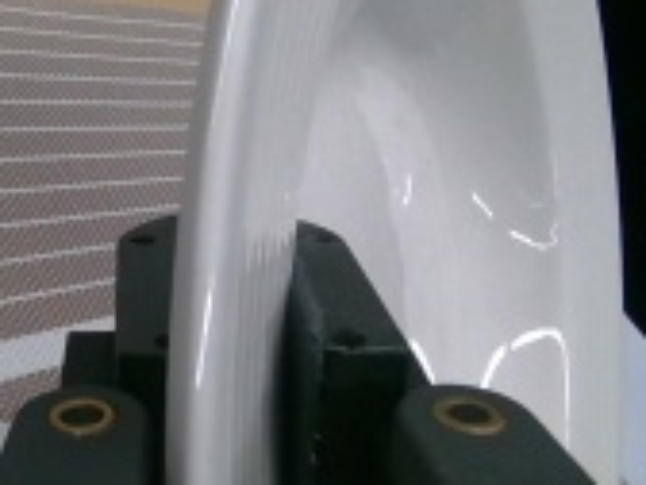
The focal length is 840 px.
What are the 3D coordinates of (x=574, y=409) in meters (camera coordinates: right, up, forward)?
(0.060, -0.041, 0.220)

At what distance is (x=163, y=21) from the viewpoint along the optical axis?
1.291 feet

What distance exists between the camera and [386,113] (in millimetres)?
198

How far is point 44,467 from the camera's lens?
6.6cm

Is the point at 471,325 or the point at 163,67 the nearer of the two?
the point at 471,325

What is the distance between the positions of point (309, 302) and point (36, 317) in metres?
0.17

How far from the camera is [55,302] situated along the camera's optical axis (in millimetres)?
240

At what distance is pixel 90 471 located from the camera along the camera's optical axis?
0.07 meters

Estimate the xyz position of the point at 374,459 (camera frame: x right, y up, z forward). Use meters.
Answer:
(0.005, -0.021, 0.084)

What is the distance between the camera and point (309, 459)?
83 mm

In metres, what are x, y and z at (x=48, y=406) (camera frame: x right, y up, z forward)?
(-0.026, -0.015, 0.075)

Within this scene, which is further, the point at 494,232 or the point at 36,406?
the point at 494,232

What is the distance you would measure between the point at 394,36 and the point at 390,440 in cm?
12.9

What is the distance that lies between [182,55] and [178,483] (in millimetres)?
332

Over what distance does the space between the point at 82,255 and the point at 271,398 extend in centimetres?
18.8

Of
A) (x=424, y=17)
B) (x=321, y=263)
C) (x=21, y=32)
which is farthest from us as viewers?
(x=21, y=32)

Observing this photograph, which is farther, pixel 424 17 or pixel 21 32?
pixel 21 32

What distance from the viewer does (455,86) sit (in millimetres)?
208

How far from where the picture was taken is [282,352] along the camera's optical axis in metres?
0.09

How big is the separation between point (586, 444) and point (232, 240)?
0.17 meters

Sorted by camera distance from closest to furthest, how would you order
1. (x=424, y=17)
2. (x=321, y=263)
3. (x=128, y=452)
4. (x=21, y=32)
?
(x=128, y=452)
(x=321, y=263)
(x=424, y=17)
(x=21, y=32)

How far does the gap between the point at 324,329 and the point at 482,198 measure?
0.472 feet

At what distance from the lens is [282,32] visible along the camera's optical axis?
0.09 meters
